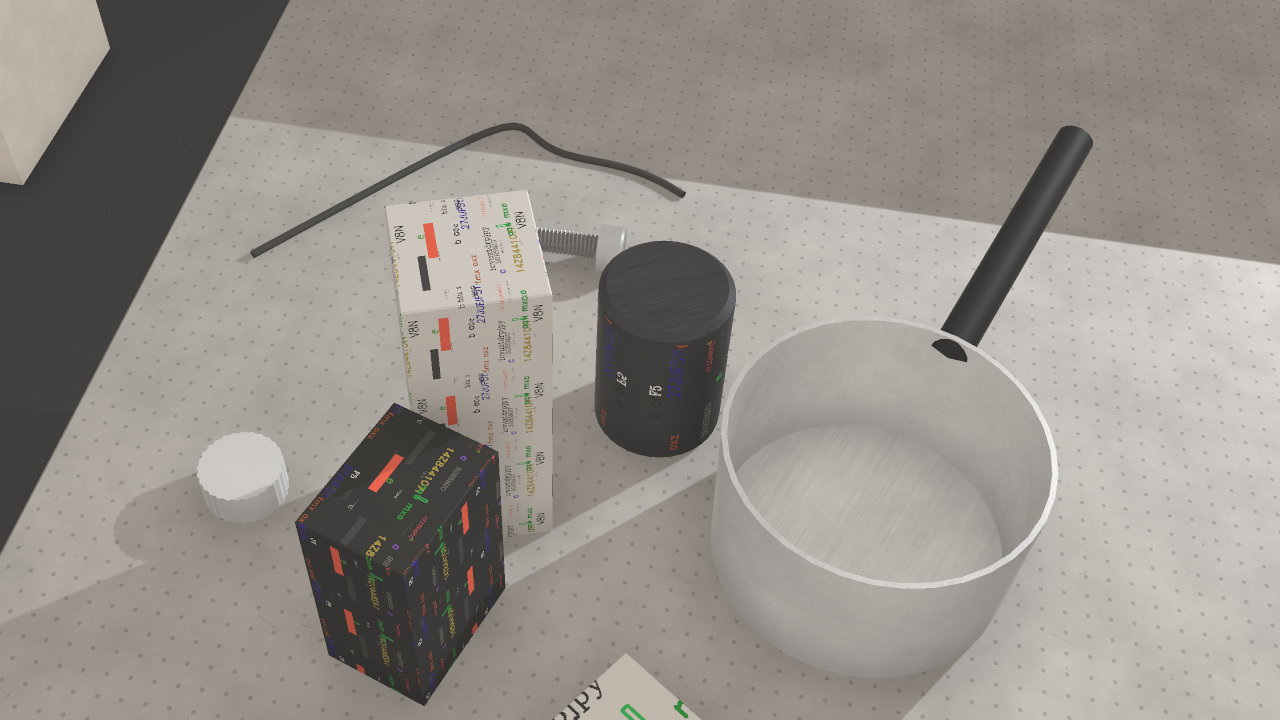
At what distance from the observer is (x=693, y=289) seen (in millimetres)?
757

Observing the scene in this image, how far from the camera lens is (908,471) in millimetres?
818

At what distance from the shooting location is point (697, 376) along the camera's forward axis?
2.514ft

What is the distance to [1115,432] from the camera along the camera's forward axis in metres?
0.848

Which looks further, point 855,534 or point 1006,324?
point 1006,324

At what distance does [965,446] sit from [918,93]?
0.341 meters

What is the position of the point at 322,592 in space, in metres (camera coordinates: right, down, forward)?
(-0.151, 0.111, 0.676)

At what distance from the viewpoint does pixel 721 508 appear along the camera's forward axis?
732 millimetres

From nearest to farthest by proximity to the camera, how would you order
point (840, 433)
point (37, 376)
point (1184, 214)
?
point (840, 433), point (1184, 214), point (37, 376)

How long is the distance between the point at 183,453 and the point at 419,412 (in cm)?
20.1

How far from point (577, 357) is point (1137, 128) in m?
0.461

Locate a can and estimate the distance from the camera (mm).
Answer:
[662,347], 741 mm

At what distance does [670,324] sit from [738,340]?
0.485 ft

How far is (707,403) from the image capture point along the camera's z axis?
79.4cm

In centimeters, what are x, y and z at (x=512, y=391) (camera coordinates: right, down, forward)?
(-6.1, 1.5, 68.3)

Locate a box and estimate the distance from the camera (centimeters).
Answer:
(481, 336), 64.8 centimeters

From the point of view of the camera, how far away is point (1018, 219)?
0.802 meters

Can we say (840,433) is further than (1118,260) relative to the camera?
No

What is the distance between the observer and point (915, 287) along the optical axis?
917 mm
